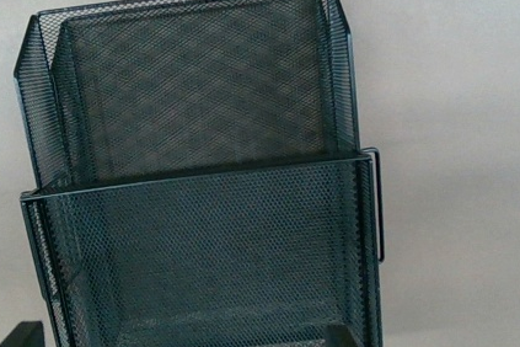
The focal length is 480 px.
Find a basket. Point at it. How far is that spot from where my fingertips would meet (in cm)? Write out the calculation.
Where the fingertips would meet: at (189, 336), depth ≈ 16.4 cm
Basket: at (202, 213), depth ≈ 48.0 cm
Ahead = object depth − fingertip depth = 48.0 − 16.4 = 31.6 cm
Right of the fingertips ≈ -0.8 cm
Down from the fingertips ≈ -0.9 cm
Total distance = √(ahead² + right² + down²) = √(31.6² + (-0.8)² + (-0.9)²) = 31.6 cm
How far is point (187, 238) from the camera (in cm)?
48.4
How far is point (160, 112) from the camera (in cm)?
46.7
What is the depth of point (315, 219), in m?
0.48
